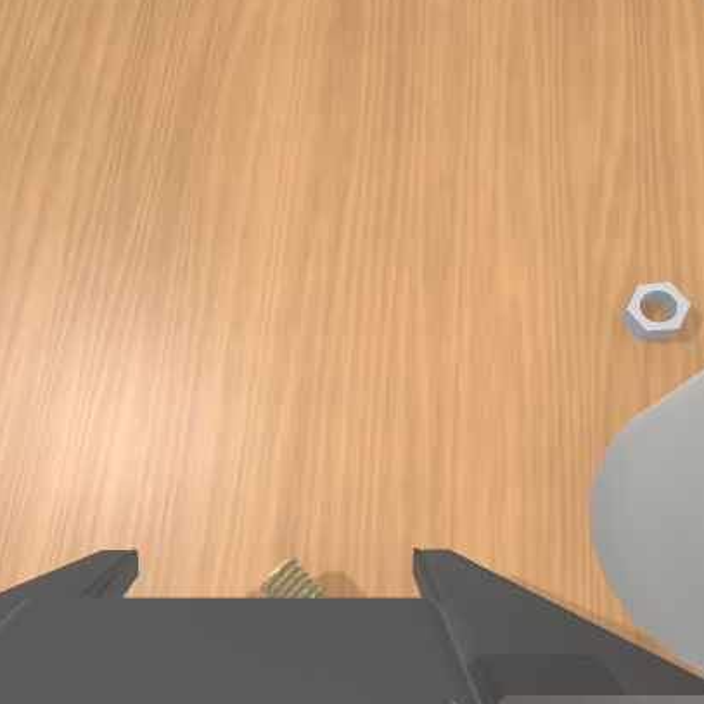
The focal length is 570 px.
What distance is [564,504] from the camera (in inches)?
5.67

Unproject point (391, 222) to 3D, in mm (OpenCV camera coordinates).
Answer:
(12, -39, 178)

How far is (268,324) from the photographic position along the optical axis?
0.565 ft

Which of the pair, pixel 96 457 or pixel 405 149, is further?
pixel 405 149

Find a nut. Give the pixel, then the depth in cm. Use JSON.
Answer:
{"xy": [663, 300], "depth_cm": 15.5}

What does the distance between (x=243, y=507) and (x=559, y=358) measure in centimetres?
9.5

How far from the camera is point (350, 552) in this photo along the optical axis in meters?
0.147

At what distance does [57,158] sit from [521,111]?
16.1 cm

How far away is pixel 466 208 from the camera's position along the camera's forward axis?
176 mm

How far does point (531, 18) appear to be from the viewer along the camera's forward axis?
0.642ft

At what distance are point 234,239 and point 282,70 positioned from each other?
6.6 centimetres

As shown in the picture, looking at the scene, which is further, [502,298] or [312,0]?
[312,0]

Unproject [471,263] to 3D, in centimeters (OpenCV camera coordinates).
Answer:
(3.4, -2.5, 17.0)

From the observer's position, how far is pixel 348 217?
0.593ft

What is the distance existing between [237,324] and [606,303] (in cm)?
10.5

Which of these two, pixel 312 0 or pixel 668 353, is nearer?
pixel 668 353

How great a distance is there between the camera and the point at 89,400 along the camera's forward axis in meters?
0.172

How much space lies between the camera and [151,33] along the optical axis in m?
0.220
